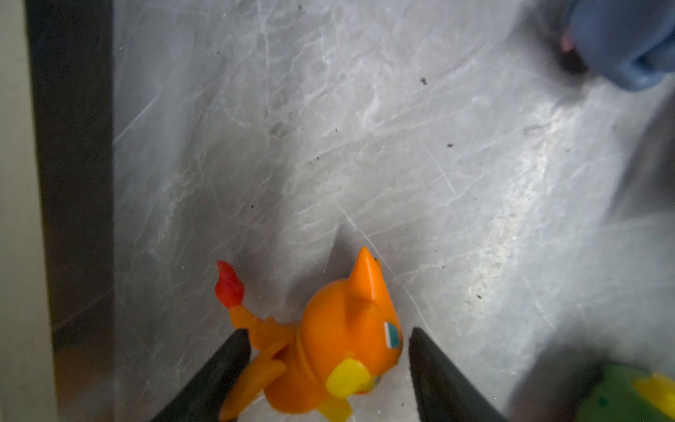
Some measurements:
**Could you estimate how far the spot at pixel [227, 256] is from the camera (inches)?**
5.2 inches.

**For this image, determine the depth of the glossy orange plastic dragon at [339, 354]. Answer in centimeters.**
8.1 centimeters.

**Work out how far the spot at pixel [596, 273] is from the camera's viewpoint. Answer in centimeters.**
8.8 centimeters.

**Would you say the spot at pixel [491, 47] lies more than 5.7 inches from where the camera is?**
No.

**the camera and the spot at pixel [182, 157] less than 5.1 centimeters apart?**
No.

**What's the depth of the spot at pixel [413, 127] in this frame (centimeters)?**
9.5 centimeters.

